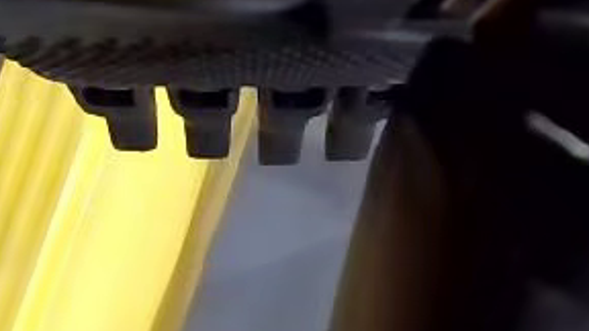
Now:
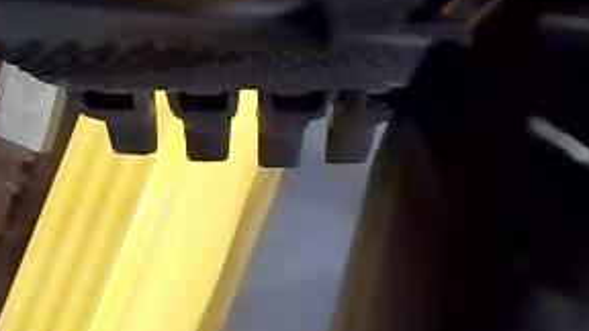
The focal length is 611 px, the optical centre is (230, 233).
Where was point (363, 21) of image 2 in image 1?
on the gripper
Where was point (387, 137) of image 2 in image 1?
on the gripper
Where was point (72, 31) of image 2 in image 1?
on the gripper
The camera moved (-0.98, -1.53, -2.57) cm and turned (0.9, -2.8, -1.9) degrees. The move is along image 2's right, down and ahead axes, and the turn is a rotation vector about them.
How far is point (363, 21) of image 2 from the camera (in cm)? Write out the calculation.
Same point in image 1: it moves with the camera, so can't triangulate
Depth ≈ 5.3 cm
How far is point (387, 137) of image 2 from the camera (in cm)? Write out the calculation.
Same point in image 1: it moves with the camera, so can't triangulate
Depth ≈ 5.5 cm
